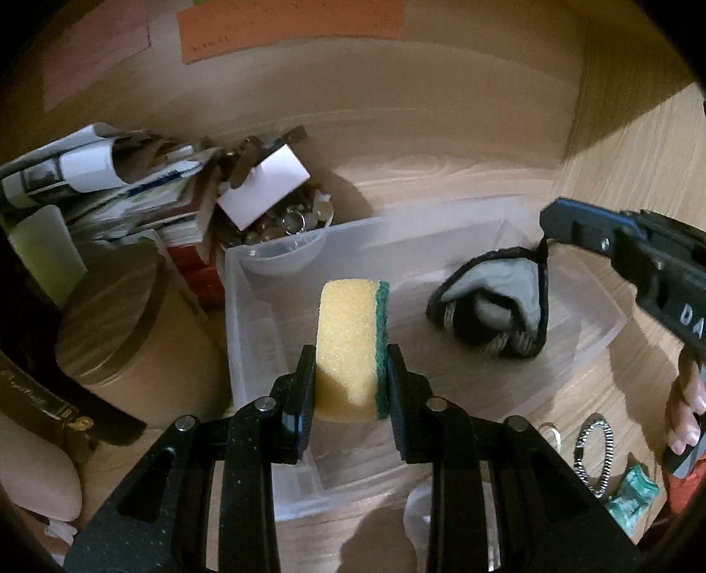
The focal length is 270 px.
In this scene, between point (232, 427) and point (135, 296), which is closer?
point (232, 427)

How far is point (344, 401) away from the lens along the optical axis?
0.09 m

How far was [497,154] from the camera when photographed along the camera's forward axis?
299 millimetres

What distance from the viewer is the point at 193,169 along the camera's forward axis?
135 mm

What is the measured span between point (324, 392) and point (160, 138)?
25.0cm

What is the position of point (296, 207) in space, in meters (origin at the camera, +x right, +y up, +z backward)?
(-0.046, 0.066, -0.218)

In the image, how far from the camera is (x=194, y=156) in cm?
15.2

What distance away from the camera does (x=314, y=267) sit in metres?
0.20

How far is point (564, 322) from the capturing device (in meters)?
0.21

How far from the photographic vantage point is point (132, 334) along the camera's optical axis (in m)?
0.08

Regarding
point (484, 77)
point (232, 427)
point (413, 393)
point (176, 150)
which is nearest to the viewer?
point (232, 427)

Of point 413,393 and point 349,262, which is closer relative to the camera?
point 413,393

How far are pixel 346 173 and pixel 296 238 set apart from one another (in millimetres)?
138

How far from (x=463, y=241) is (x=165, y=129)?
302 millimetres

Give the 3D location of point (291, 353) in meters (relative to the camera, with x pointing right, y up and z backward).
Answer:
(-0.046, -0.052, -0.198)

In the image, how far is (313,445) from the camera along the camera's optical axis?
6.02 inches

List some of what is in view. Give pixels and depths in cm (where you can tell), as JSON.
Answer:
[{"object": "sponge", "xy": [353, 347], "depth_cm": 10.3}, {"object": "binned pouch", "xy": [493, 303]}, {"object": "clear bin", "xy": [247, 308]}]

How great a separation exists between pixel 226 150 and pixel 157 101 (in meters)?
0.09
